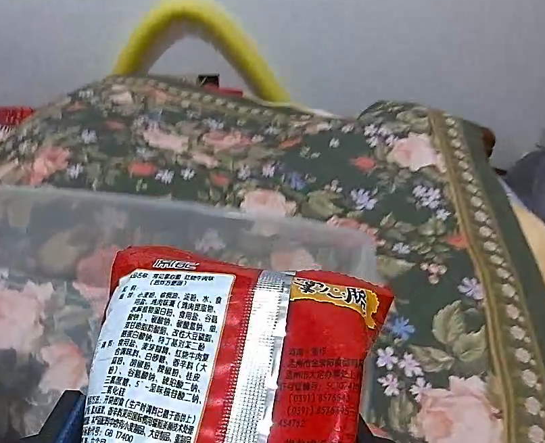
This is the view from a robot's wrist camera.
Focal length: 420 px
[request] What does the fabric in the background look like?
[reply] It is dark green fabric with a pattern of pink, red and pale blue or purple flowers.
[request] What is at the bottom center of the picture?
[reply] It is a red food packet with Chinese text printed on it.
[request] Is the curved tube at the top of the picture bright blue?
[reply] No, the curved tube is yellow.
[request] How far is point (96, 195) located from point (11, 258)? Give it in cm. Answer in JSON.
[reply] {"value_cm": 9.8}
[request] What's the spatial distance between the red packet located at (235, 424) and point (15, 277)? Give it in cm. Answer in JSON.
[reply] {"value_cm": 21.6}
